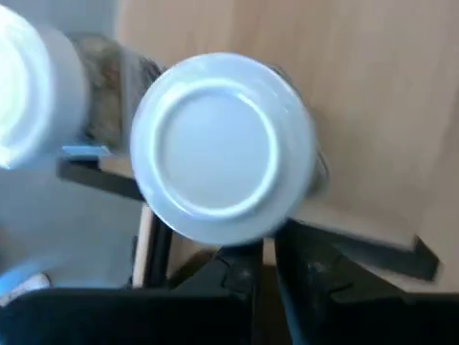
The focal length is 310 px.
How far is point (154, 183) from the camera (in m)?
0.073
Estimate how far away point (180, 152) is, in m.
0.072
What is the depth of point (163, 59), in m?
0.188
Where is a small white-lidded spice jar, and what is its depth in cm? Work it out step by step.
Pixel: (40, 87)
Edge pixels: (15, 167), (57, 29)
Apparent size = sqrt((57 - 15)^2 + (167 - 29)^2) = 144 px
Physical size ≈ 4.1 cm
Distance = focal length * physical size / apparent size = 310 * 4.1 / 144 = 8.8 cm
